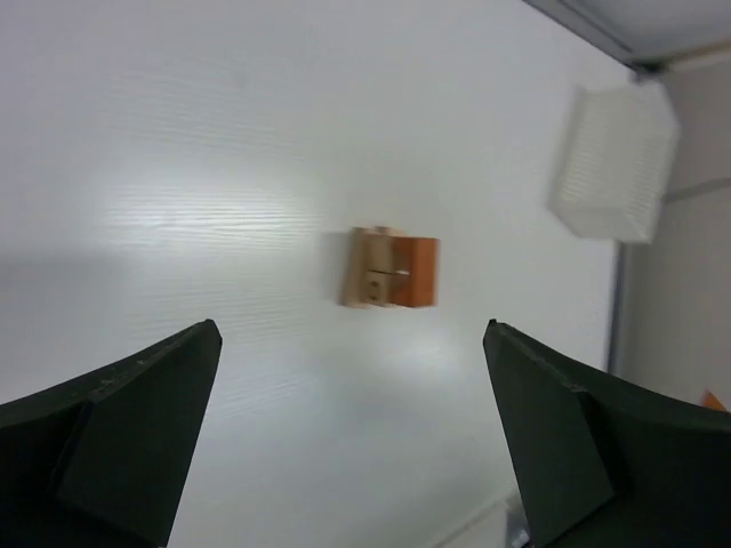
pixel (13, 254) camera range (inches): 10.0
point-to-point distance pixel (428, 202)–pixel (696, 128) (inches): 31.5
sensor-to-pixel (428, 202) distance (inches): 18.7
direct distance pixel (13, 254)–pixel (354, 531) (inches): 15.7
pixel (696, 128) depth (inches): 36.5
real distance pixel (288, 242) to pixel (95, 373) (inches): 10.9
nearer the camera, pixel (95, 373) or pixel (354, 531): pixel (95, 373)
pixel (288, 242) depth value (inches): 14.6
